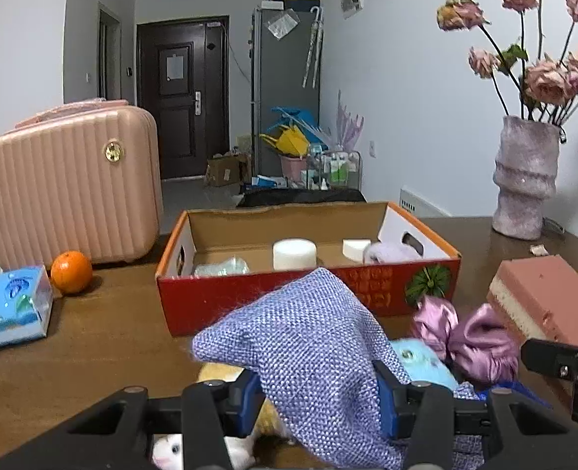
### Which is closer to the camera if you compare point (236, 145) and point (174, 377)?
point (174, 377)

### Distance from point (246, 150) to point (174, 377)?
450.8 centimetres

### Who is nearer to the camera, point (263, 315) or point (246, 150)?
point (263, 315)

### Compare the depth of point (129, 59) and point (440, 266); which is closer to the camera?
point (440, 266)

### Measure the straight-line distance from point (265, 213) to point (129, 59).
439.7 centimetres

